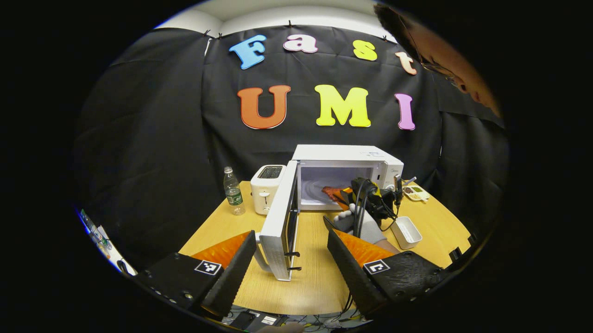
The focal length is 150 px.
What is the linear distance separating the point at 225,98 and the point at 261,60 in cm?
38.2

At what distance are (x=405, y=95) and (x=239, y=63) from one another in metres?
1.179

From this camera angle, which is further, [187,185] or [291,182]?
[187,185]

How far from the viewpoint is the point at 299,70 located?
0.743 m

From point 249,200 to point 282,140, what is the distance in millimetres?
439

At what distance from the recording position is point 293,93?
793 mm

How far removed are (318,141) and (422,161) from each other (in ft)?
2.909

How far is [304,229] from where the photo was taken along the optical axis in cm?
49.5

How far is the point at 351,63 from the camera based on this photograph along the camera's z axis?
0.713 metres

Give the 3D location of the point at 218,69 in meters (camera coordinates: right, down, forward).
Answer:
(-0.519, -0.764, 0.675)

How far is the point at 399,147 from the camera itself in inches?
33.57

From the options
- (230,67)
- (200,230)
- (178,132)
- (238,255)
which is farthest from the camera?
(230,67)

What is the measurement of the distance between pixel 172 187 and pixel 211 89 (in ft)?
2.387

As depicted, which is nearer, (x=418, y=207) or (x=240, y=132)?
(x=418, y=207)

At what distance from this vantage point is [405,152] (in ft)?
2.818

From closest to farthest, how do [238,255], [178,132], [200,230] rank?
[238,255] → [200,230] → [178,132]

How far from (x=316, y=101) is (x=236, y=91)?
50.5cm

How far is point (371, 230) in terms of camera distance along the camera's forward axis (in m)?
0.255

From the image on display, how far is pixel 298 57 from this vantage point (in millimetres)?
705

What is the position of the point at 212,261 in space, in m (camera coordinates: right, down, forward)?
(-0.061, 0.078, 0.076)

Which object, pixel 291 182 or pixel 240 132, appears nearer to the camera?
pixel 291 182

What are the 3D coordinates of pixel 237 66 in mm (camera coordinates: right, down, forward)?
(-390, -776, 701)

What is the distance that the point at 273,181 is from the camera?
0.537 metres
